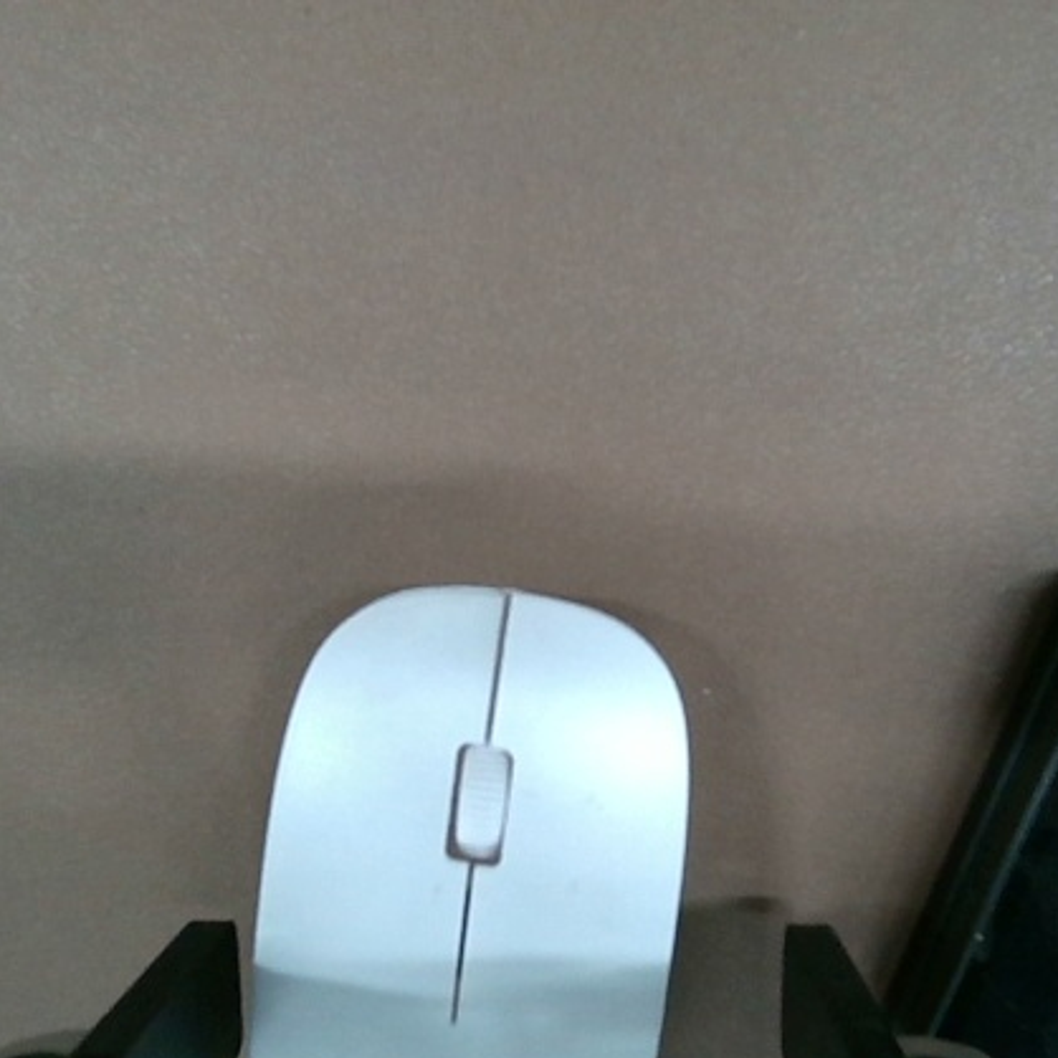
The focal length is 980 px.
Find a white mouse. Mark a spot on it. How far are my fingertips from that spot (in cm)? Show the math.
Where the fingertips would meet: pixel (510, 989), depth ~ 16.4 cm
White mouse: pixel (477, 833), depth ~ 12.8 cm
Ahead = object depth - fingertip depth = 12.8 - 16.4 = -3.6 cm
Right of the fingertips ~ -0.2 cm
Down from the fingertips ~ -3.4 cm
Distance = sqrt(ahead**2 + right**2 + down**2) = sqrt((-3.6)**2 + (-0.2)**2 + (-3.4)**2) = 5.0 cm
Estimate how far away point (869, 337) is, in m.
0.139
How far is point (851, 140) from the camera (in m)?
0.134
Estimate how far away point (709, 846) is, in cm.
15.2
